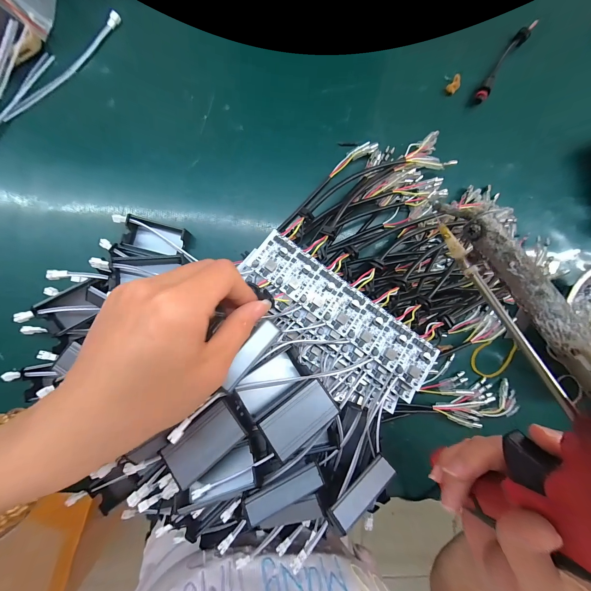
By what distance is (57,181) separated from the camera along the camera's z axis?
0.771 ft

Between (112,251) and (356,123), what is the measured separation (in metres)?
0.27

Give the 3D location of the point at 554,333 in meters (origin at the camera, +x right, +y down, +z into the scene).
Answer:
(0.100, 0.015, 0.096)

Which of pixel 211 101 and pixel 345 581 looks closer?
pixel 345 581

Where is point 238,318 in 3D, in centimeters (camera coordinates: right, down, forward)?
(-3.5, 1.4, 15.4)

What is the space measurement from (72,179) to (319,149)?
24.0 cm

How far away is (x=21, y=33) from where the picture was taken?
224mm

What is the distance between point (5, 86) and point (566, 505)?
486 mm

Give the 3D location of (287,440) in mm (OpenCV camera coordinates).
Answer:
(-5, 96, 165)

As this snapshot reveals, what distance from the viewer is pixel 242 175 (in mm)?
252

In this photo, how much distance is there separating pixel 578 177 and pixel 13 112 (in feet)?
1.92

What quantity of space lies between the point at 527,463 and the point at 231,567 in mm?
218

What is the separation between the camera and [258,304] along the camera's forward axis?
166mm

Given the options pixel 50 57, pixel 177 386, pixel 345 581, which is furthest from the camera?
pixel 50 57

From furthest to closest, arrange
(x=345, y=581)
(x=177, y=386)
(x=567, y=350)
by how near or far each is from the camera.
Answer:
(x=345, y=581) > (x=177, y=386) > (x=567, y=350)

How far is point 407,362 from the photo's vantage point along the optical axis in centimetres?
20.9

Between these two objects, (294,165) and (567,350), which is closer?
(567,350)

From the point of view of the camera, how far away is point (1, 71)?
22.3 cm

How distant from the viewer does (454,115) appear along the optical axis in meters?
0.28

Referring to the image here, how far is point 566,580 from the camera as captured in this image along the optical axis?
4.75 inches

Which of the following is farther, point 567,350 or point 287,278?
point 287,278

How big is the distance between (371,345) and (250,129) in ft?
0.79

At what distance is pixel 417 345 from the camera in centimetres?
21.2
